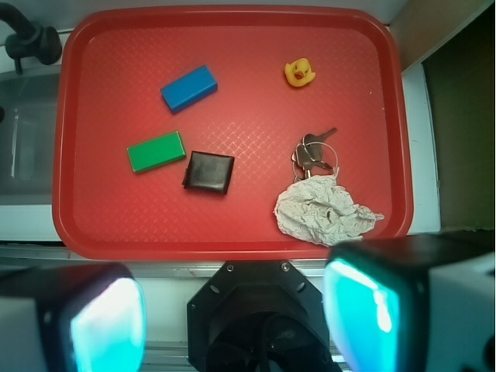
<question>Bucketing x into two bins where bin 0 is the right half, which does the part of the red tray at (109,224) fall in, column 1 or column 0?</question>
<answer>Column 1</answer>
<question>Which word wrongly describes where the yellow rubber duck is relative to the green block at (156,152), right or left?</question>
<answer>Left</answer>
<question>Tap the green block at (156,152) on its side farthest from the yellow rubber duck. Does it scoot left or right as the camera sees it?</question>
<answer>Right</answer>
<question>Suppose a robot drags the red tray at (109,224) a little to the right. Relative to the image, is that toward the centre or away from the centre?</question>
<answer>Toward the centre</answer>
